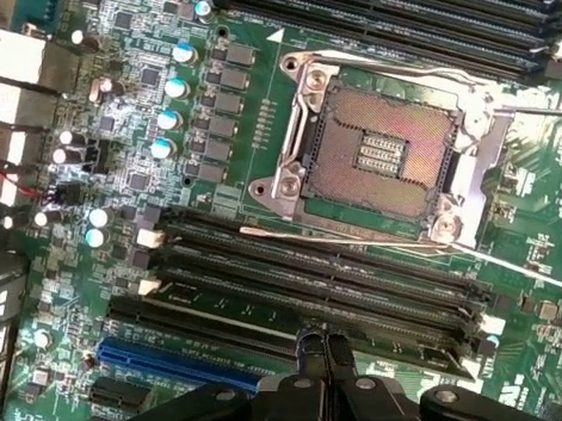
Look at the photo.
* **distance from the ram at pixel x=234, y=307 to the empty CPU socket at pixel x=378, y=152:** 9.0 cm
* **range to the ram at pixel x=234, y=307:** 19.5 cm
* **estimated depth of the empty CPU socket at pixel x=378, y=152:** 20.2 cm
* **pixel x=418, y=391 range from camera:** 21.3 cm
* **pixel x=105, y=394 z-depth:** 21.1 cm
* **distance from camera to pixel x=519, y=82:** 19.4 cm
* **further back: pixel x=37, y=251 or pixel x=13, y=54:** pixel x=37, y=251
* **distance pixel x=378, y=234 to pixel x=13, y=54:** 16.2 cm
